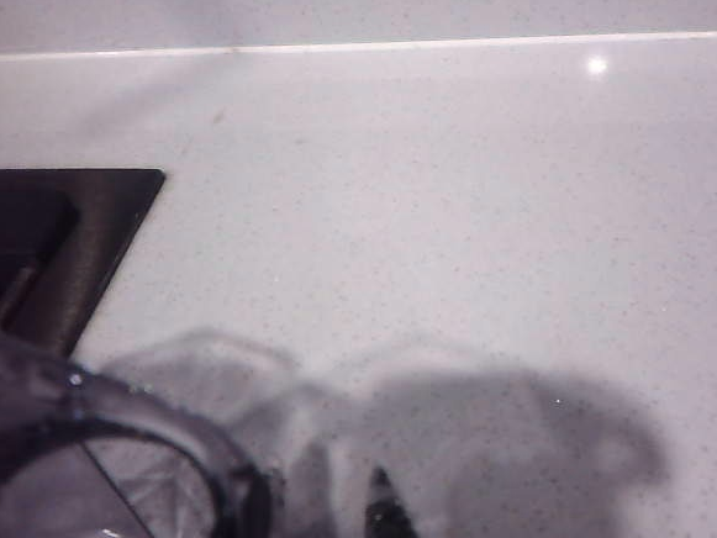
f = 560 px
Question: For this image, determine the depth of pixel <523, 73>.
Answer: 0.272 m.

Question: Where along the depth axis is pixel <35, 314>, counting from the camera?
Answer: The camera is 0.193 m from pixel <35, 314>.

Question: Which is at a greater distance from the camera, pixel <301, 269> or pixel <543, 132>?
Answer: Farther: pixel <543, 132>

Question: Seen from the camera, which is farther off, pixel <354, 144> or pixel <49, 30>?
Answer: Pixel <49, 30> is more distant.

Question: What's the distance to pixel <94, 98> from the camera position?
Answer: Looks like 0.295 m.

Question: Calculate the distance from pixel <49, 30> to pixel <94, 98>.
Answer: About 0.062 m apart.

